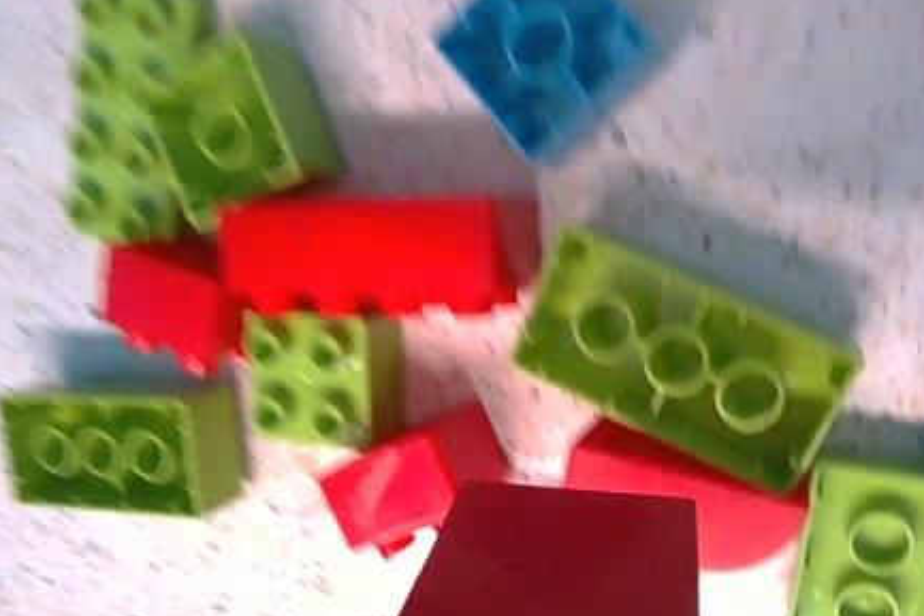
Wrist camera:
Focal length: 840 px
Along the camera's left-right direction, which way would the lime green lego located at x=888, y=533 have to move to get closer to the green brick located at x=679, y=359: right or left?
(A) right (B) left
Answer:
(B)
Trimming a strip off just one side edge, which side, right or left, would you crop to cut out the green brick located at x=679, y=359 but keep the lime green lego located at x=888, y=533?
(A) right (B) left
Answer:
(B)
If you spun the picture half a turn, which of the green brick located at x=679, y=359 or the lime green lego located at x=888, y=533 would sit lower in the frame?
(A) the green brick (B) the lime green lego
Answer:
(A)
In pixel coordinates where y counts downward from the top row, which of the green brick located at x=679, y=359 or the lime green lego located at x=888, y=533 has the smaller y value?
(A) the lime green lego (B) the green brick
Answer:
(B)
